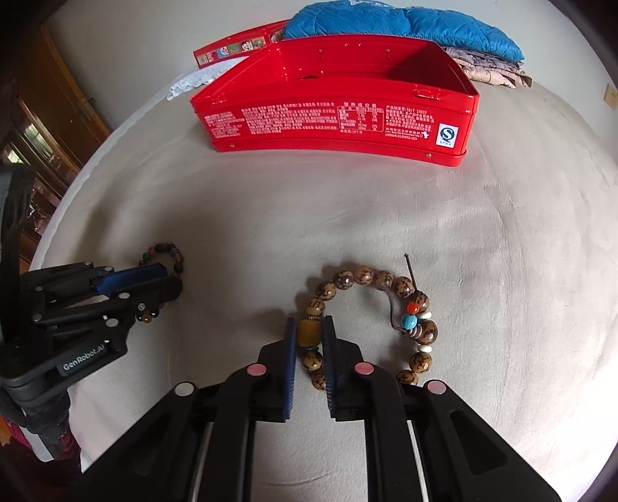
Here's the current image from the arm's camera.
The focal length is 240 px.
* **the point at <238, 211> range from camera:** 17cm
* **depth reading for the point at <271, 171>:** 19cm
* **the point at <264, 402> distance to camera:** 7cm
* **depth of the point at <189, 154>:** 23cm
